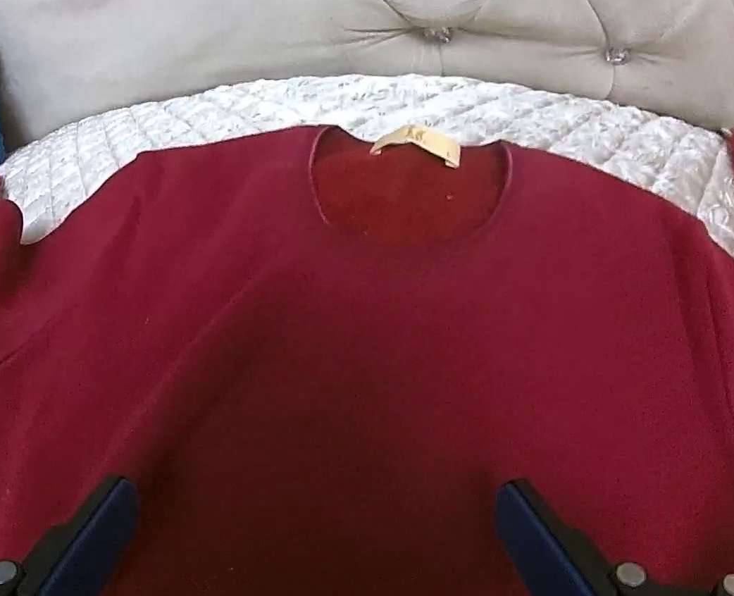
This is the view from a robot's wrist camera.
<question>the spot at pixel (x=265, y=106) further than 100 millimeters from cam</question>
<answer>yes</answer>
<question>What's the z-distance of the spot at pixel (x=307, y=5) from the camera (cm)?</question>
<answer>30.2 centimeters</answer>
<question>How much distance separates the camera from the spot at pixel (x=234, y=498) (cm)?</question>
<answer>11.9 centimeters</answer>
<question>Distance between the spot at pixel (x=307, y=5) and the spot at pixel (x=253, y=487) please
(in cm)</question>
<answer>35.7 centimeters</answer>
